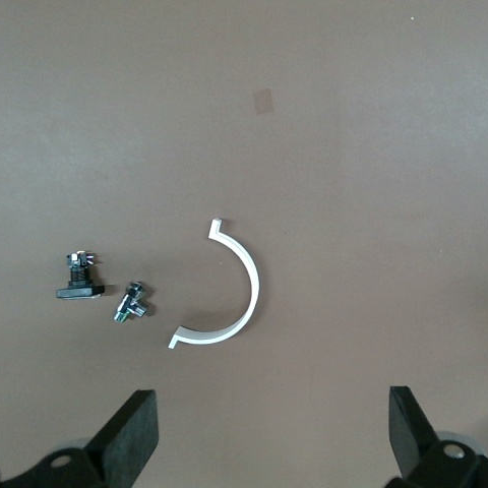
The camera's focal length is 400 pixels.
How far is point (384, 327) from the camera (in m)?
0.571
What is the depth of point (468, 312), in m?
0.565
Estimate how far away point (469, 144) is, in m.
0.525
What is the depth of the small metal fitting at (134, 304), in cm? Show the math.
True size ≈ 3.5 cm
Edges: (123, 299), (145, 310)
Size in the image = √((145 − 123)² + (310 − 299)²) = 25 px
Depth = focal length × true size / size in the image = 400 × 3.5 / 25 = 56.0 cm
